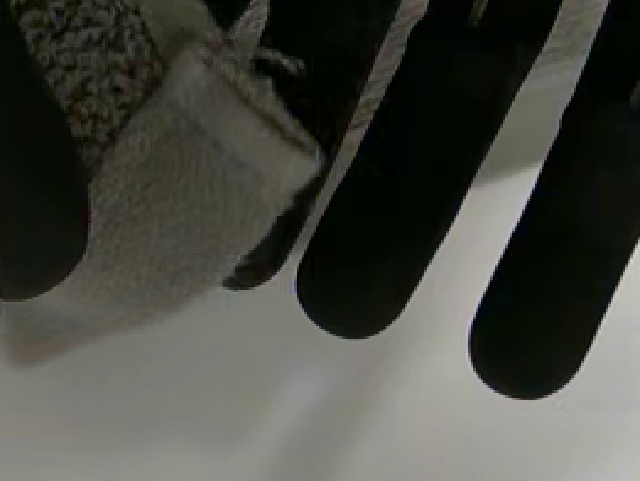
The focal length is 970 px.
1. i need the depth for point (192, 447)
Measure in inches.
approx. 11.9 inches
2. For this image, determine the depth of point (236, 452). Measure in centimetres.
approx. 30.6 centimetres
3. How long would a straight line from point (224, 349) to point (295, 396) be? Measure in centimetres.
approx. 2.9 centimetres
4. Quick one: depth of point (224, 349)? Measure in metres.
approx. 0.309 metres
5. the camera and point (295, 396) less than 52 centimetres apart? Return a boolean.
true
